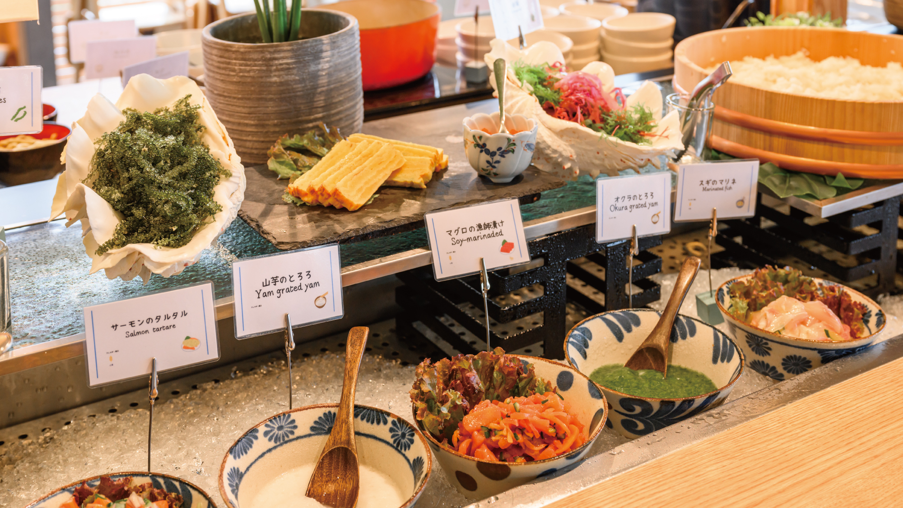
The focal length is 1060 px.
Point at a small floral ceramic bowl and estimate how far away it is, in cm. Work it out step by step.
Location: (525, 472)
Endpoints: (457, 488), (598, 389)
Size in pixels = sqrt((598 - 457)^2 + (488 - 389)^2) = 172 px
True size: about 17.5 cm
Distance from the camera = focal length * true size / size in pixels = 1060 * 17.5 / 172 = 107.8 cm
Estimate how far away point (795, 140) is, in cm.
145.5
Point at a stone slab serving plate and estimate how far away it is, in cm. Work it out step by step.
Location: (382, 209)
Endpoints: (244, 220), (563, 182)
Size in pixels = sqrt((563 - 244)^2 + (220 - 182)^2) = 321 px
True size: about 38.4 cm
Distance from the camera = focal length * true size / size in pixels = 1060 * 38.4 / 321 = 126.8 cm
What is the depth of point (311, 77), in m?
1.371
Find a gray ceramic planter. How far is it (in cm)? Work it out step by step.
Location: (282, 80)
Endpoints: (207, 90), (360, 69)
Size in pixels = sqrt((360 - 207)^2 + (90 - 69)^2) = 154 px
True size: about 20.2 cm
Distance from the camera = focal length * true size / size in pixels = 1060 * 20.2 / 154 = 139.0 cm
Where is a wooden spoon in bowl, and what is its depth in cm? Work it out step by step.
Location: (341, 438)
Endpoints: (330, 505), (357, 326)
Size in pixels = sqrt((357 - 330)^2 + (505 - 326)^2) = 181 px
True size: about 18.7 cm
Distance from the camera = focal length * true size / size in pixels = 1060 * 18.7 / 181 = 109.5 cm
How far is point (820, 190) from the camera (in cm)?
142.4
